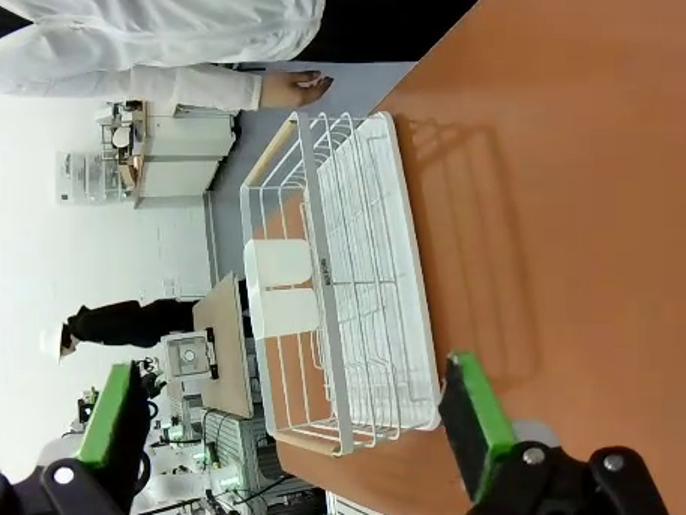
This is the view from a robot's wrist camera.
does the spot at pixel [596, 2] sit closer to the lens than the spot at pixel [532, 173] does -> yes
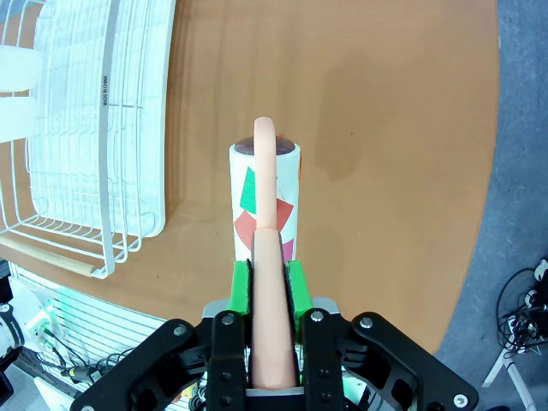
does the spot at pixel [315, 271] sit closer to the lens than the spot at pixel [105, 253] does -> no
